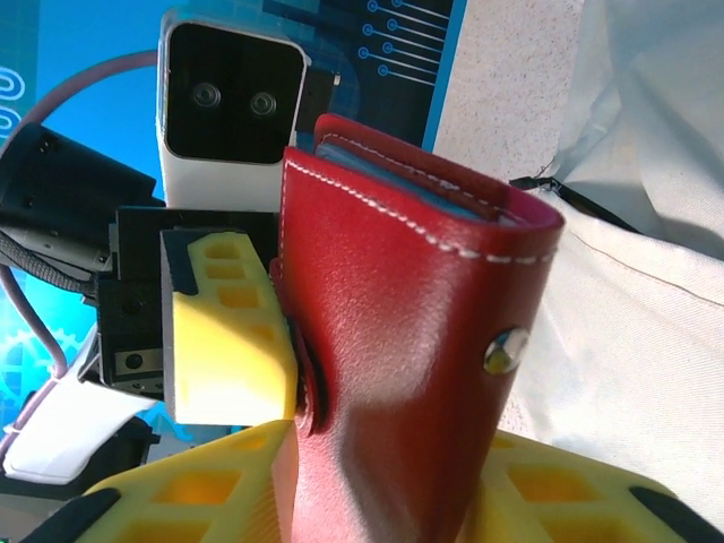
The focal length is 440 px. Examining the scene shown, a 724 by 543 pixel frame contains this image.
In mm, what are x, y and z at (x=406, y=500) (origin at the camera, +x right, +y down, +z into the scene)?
(7, 34, 67)

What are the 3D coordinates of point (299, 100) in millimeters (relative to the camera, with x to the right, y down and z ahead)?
(-22, -61, 153)

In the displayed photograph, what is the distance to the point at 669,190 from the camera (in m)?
0.206

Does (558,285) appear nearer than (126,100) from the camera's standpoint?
Yes

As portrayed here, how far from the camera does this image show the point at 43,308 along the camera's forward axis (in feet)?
2.033

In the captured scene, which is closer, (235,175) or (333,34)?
(235,175)

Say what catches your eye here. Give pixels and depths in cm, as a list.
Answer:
- metal snap (506, 352): 5.4 cm

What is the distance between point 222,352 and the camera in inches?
3.96

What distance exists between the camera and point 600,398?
288 mm

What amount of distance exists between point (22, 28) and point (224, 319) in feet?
2.421

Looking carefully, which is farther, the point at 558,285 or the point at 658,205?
the point at 558,285

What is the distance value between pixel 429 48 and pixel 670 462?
72.1 cm

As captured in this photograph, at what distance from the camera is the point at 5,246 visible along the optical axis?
0.207 meters

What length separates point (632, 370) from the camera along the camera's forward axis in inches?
10.01

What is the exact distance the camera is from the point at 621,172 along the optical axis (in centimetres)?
24.7

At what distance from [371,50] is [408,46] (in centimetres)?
6.6

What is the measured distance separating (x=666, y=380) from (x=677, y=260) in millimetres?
73

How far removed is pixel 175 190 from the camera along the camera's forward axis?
0.155 metres
